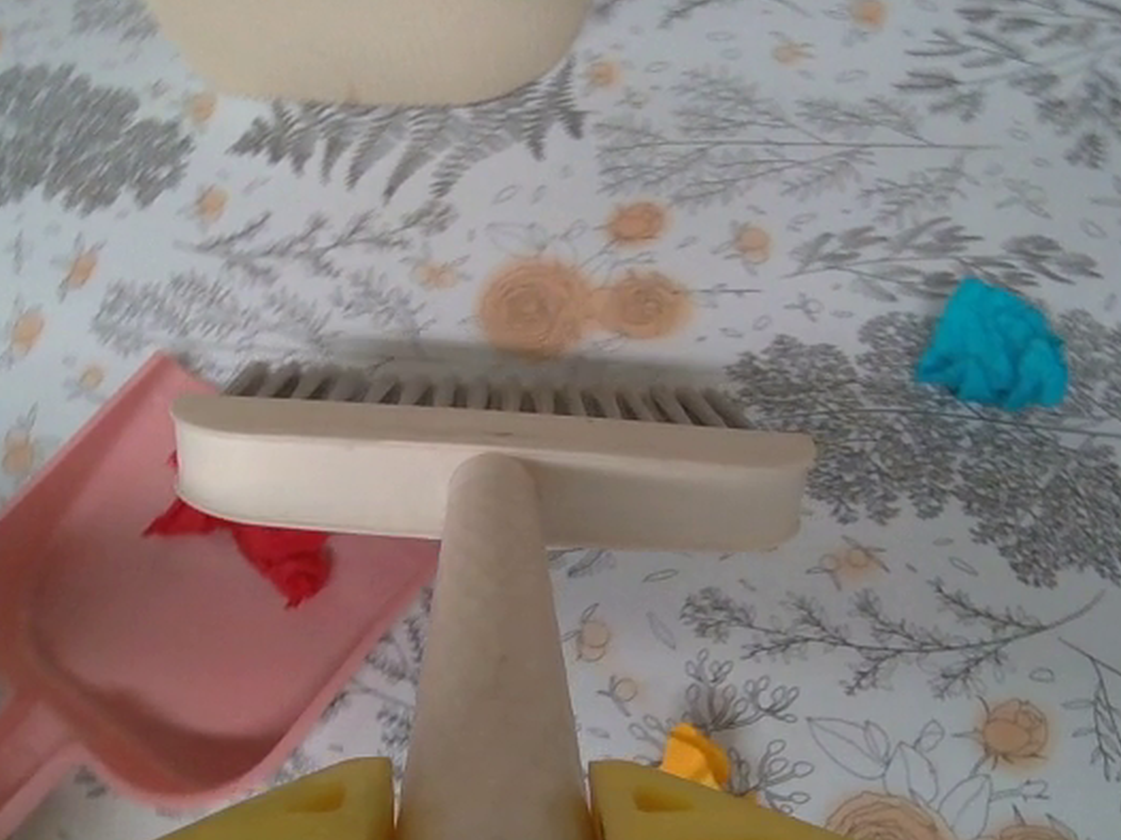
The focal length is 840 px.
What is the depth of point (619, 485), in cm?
18.8
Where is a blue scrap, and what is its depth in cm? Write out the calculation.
Position in the image: (994, 350)
Endpoints: (981, 403), (1024, 298)
Size in pixels = sqrt((1024 - 981)^2 + (403 - 298)^2) = 113 px
Physical size: about 3.7 cm
Depth = focal length * physical size / size in pixels = 840 * 3.7 / 113 = 27.5 cm
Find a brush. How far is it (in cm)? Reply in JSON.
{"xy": [497, 467], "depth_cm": 17.7}
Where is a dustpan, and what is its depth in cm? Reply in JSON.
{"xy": [152, 664], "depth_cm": 29.1}
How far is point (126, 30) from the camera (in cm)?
41.0
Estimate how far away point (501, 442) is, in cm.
18.7
